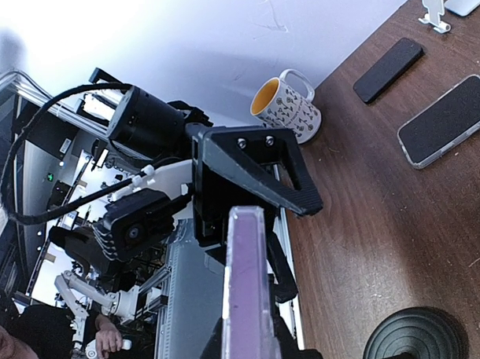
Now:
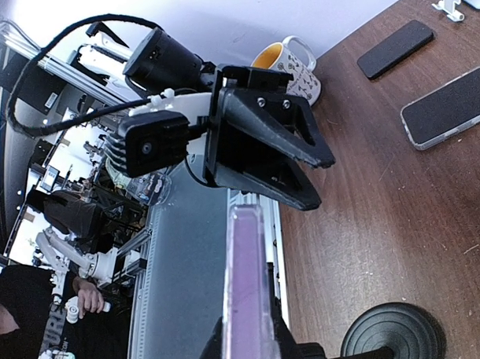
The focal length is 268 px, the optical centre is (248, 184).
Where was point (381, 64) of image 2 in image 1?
[375, 86]
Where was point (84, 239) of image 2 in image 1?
[106, 277]
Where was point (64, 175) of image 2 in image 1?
[83, 216]
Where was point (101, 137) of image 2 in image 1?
[117, 177]
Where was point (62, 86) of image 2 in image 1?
[75, 132]
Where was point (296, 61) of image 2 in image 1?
[294, 94]
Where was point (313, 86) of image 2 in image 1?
[313, 116]
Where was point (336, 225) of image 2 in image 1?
[344, 252]
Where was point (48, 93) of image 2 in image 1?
[62, 139]
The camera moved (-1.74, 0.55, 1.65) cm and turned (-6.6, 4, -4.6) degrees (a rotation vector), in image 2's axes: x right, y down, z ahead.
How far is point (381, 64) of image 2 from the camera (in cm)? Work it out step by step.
Match in image 1: (375, 86)
Lens distortion: too large to triangulate
Estimated depth ≈ 37.9 cm
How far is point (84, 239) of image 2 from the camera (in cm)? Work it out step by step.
Match in image 1: (106, 277)
Lens distortion: too large to triangulate
Estimated depth ≈ 245.5 cm
